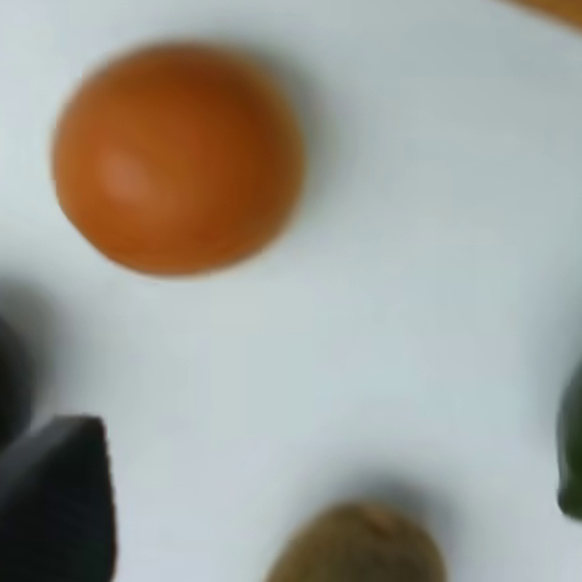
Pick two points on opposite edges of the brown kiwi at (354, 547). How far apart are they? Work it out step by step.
True size ≈ 4.3 cm
Opposite edges: (286, 547), (436, 547)
Size in the image = 436 − 286 = 150 px
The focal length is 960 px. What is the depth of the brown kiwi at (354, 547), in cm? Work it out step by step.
Distance from the camera = focal length × true size / size in the image = 960 × 4.3 / 150 = 27.5 cm
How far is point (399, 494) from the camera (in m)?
0.311
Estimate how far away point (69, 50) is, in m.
0.283
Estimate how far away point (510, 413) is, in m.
0.309
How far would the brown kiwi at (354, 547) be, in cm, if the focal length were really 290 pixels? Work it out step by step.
Distance from the camera = focal length × true size / size in the image = 290 × 4.3 / 150 = 8.3 cm
